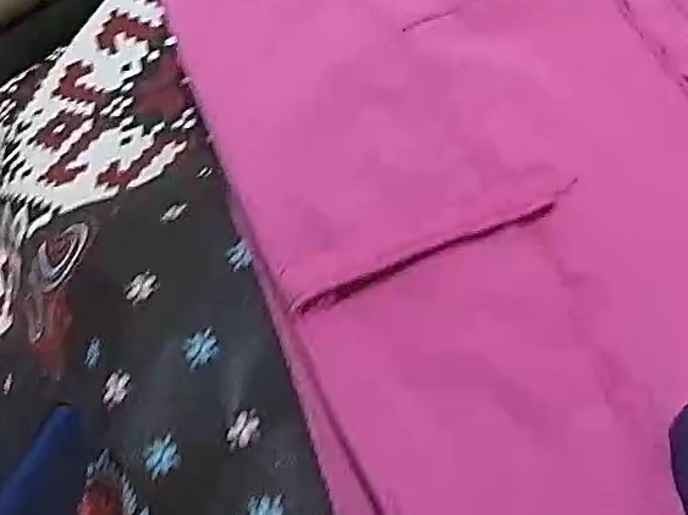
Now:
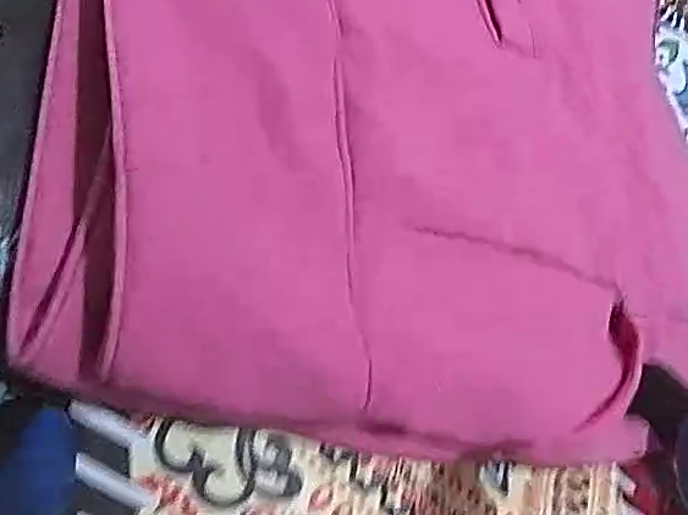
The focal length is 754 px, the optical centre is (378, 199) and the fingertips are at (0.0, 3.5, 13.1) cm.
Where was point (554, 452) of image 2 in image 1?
out of view
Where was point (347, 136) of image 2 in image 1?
[615, 392]
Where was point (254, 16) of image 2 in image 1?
[466, 325]
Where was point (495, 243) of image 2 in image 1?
out of view
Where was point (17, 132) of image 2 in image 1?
[317, 505]
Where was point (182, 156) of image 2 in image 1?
[457, 501]
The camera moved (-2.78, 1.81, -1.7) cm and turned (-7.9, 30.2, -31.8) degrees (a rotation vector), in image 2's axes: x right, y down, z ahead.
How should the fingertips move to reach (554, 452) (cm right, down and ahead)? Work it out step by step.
Same point in image 1: out of view, so can't triangulate
Depth by eye ≈ 15.6 cm
Right of the camera ≈ 3.9 cm
Down from the camera ≈ 5.6 cm
From the fingertips = (right, down, depth) − fingertips = (3.9, 5.6, 15.6) − (0.0, 3.5, 13.1) = (3.9, 2.1, 2.5) cm
Between the fingers? no
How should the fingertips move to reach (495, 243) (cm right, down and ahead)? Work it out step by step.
Same point in image 1: out of view, so can't triangulate
Depth by eye ≈ 15.5 cm
Right of the camera = (x − centre x) × depth ÷ focal length = (495 − 378) × 15.5 ÷ 754 = 2.4 cm
Down from the camera = (y − centre y) × depth ÷ focal length = (243 − 199) × 15.5 ÷ 754 = 0.9 cm
From the fingertips = (right, down, depth) − fingertips = (2.4, 0.9, 15.5) − (0.0, 3.5, 13.1) = (2.4, -2.6, 2.4) cm
Between the fingers? no
